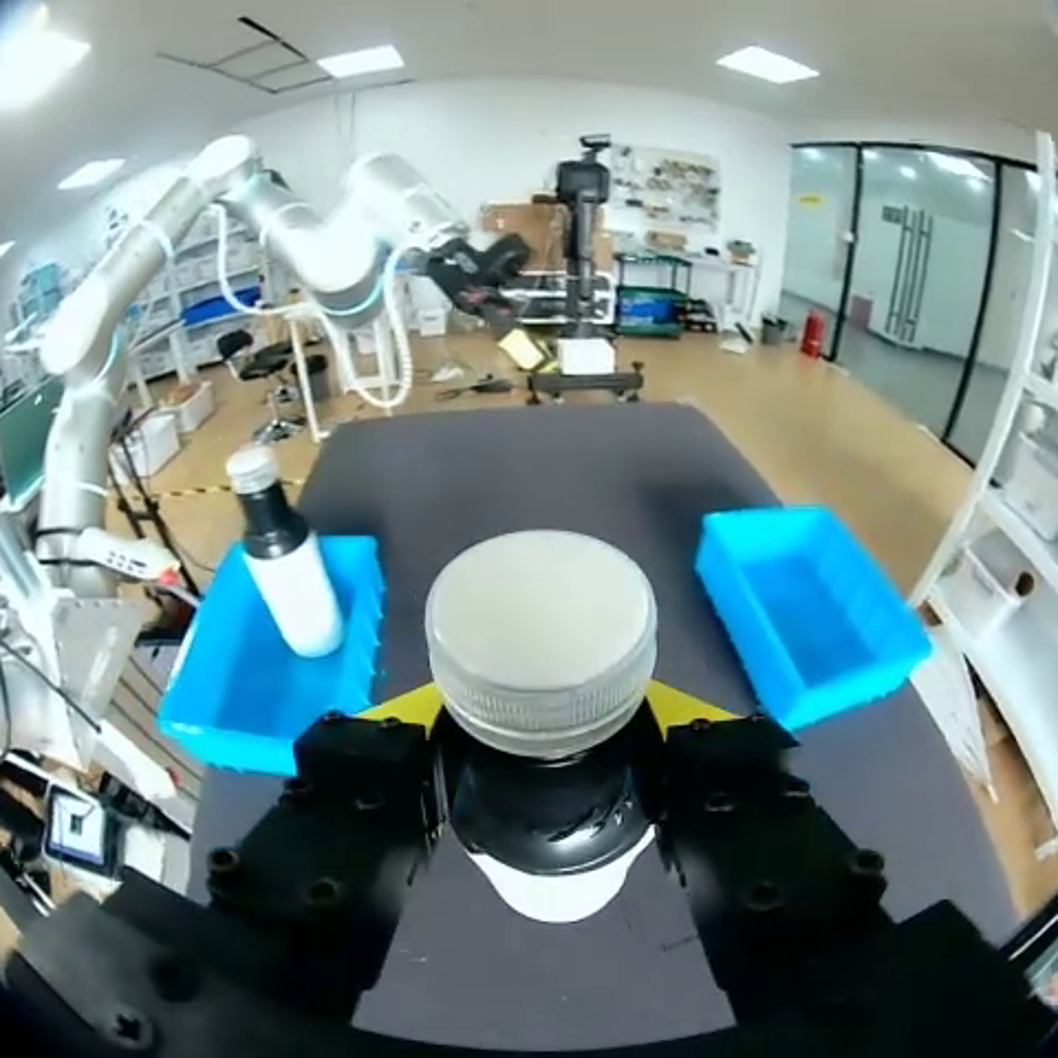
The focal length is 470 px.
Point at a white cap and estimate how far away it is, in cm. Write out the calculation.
Position in the image: (541, 618)
Endpoints: (428, 644), (655, 644)
Size in the image = 655 - 428 = 227 px
Real size ≈ 3.9 cm
Distance from the camera = focal length · real size / size in the image = 470 · 3.9 / 227 = 8.1 cm
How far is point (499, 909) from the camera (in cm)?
22.8
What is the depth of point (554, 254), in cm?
354.9
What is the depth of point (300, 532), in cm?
32.3
